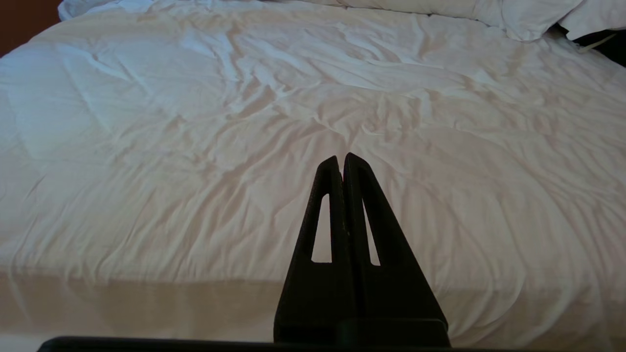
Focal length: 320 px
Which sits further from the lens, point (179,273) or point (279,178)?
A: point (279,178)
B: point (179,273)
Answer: A
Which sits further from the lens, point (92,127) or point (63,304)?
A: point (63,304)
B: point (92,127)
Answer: B
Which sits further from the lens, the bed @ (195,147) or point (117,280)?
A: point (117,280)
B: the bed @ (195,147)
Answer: B
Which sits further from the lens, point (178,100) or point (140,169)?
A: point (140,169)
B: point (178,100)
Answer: B
